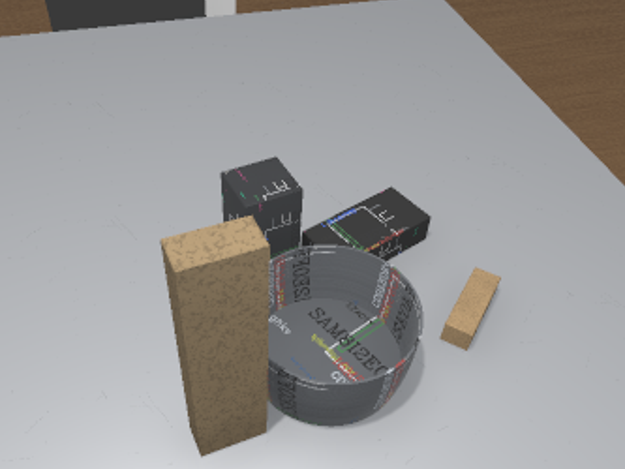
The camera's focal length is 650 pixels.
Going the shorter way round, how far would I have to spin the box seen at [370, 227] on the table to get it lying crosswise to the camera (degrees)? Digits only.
39
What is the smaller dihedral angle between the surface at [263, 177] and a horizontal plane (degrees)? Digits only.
0
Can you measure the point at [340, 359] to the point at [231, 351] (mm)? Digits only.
140
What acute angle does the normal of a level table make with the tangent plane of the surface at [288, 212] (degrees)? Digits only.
0
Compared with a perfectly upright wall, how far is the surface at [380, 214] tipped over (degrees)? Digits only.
90
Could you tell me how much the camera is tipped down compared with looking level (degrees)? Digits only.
43
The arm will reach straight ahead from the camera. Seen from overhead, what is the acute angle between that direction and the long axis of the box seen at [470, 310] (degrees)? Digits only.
25
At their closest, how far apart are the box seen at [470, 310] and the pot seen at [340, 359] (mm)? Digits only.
33
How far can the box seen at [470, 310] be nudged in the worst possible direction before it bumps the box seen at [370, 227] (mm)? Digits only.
59
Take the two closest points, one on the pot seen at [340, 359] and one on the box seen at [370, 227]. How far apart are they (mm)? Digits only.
12
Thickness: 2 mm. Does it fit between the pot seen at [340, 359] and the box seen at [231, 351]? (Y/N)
Y
